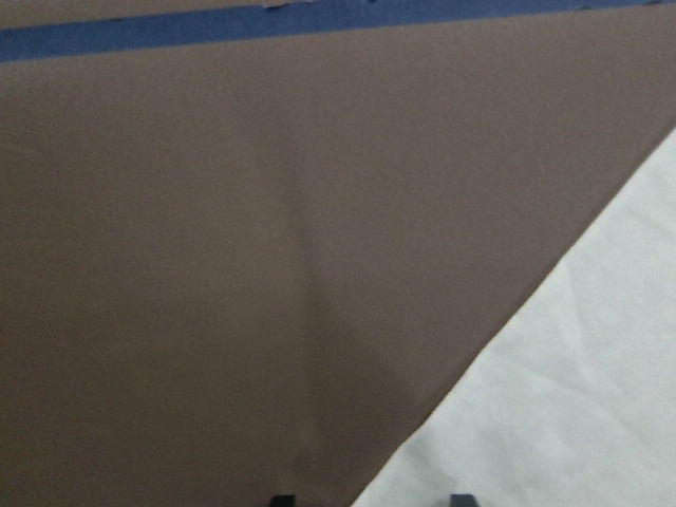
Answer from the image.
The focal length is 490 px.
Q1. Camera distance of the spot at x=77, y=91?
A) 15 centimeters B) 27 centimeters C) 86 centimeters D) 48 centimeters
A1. A)

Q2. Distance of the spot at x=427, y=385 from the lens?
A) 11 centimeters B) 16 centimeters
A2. B)

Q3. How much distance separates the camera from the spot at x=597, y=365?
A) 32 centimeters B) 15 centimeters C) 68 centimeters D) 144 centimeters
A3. B)

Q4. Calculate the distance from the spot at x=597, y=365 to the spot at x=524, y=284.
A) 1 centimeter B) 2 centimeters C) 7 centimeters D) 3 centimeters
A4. D)

